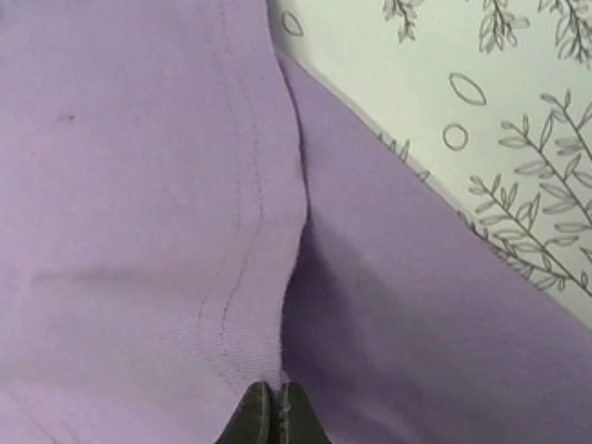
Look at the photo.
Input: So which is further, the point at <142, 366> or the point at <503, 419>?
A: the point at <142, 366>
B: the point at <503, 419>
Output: A
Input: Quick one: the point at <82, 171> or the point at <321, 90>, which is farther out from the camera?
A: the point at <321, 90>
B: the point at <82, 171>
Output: B
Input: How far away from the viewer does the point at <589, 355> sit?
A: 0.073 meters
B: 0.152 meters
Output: B
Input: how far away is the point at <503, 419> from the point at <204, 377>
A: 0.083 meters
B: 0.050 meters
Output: A
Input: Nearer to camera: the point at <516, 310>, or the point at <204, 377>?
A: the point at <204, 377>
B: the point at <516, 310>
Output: B
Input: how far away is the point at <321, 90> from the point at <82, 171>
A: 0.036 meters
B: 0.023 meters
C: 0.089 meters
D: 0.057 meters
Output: C
